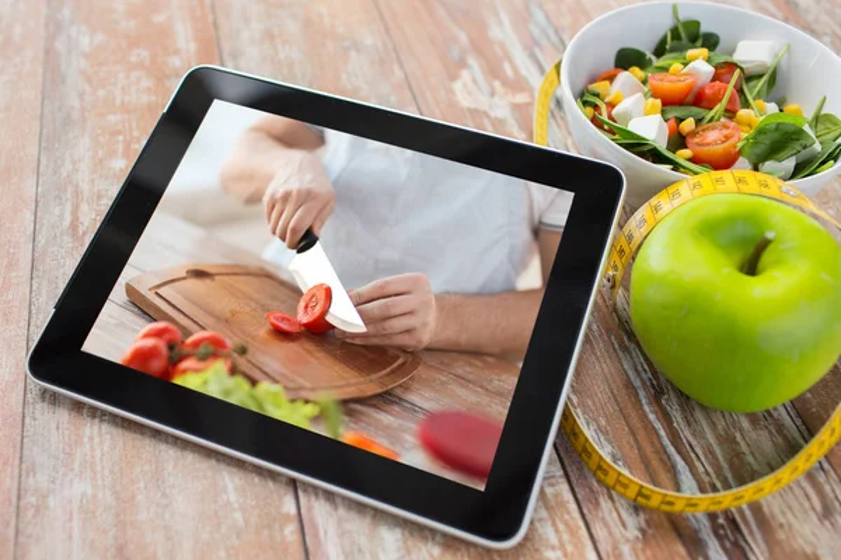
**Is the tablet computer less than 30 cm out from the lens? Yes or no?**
no

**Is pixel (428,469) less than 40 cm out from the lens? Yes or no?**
no

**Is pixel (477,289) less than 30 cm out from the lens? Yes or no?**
no

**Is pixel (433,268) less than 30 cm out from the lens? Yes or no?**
no

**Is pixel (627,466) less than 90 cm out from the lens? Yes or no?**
yes

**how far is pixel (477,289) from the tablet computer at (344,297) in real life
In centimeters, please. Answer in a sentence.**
Between the tablet computer at (344,297) and pixel (477,289), the distance is 6.3 cm.

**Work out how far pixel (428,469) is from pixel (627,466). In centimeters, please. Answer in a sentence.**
Taking depth into account, pixel (428,469) and pixel (627,466) are 9.1 cm apart.

